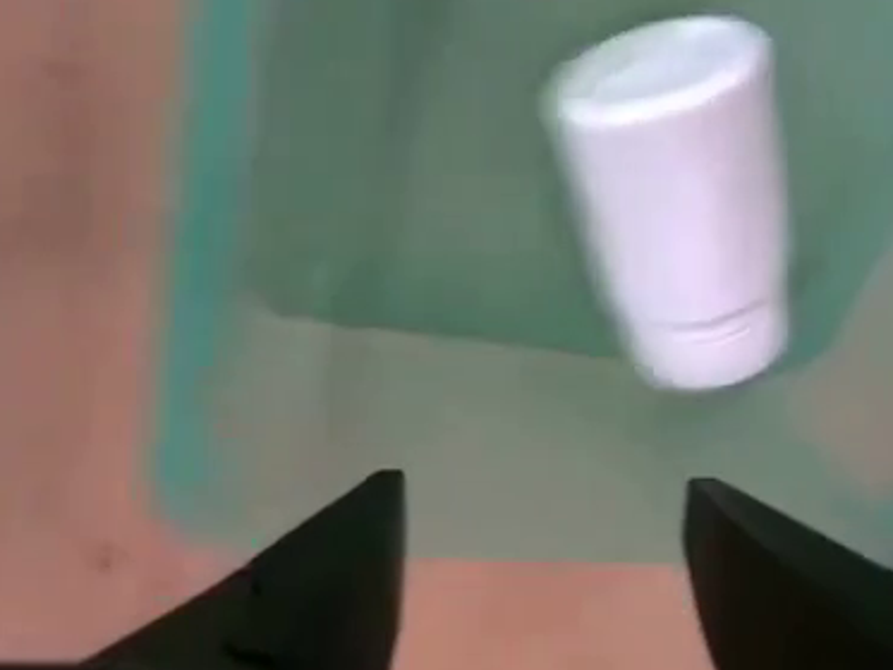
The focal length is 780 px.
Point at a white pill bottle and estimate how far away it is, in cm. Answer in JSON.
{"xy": [676, 197], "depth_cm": 16.1}
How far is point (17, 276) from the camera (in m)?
0.17
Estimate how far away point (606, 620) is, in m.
0.28
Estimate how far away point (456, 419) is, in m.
0.22
